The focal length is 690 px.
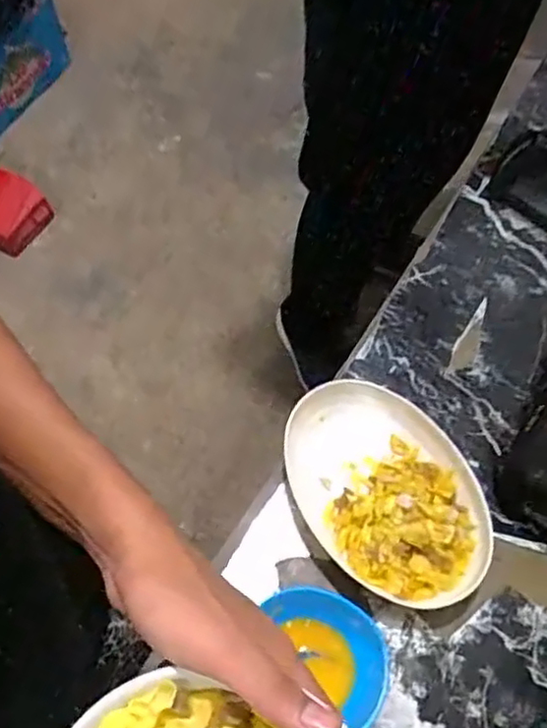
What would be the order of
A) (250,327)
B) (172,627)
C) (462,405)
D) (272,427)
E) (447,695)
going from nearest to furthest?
(172,627), (447,695), (462,405), (272,427), (250,327)

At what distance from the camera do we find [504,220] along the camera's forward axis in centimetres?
85.9

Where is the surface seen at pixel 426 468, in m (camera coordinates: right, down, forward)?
(0.151, 0.107, 0.677)

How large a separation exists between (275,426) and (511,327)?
33.51 inches

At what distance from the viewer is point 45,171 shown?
1999 millimetres

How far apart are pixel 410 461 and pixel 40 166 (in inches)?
64.64

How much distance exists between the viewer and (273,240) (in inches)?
75.70

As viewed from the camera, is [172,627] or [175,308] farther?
[175,308]

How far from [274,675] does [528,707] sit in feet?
1.424

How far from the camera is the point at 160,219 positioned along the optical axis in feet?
6.600

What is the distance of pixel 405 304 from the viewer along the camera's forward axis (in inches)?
30.94

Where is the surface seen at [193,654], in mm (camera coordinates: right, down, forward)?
(-35, 127, 280)

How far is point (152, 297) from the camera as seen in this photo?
1829 millimetres

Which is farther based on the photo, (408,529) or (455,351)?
(455,351)

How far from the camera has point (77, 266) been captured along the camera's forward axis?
6.113 feet

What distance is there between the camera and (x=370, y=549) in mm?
619

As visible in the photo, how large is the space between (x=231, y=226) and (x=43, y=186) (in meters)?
0.532

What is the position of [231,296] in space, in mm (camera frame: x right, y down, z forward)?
(-111, -165, 1836)

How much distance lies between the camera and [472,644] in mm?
616

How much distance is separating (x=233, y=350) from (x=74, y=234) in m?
0.600

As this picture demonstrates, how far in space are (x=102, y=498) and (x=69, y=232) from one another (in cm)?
176.4

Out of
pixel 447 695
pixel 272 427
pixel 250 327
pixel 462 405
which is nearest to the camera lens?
pixel 447 695

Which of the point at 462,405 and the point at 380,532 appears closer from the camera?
the point at 380,532
